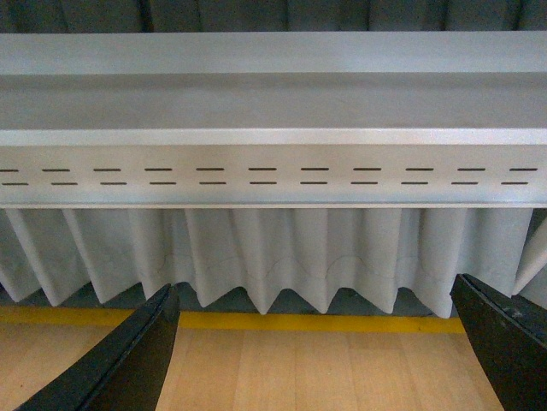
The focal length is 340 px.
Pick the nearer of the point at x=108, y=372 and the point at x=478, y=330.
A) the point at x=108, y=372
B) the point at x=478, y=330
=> A
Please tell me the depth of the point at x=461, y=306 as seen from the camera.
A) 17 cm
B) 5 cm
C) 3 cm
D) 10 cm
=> D
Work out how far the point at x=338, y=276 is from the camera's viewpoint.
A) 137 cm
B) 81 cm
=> B
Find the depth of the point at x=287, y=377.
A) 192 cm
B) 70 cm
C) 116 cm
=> B
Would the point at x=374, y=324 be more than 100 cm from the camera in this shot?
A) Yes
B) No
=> B
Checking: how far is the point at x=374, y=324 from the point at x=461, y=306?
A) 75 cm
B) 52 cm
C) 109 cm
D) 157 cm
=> A
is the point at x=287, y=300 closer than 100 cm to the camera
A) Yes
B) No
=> A
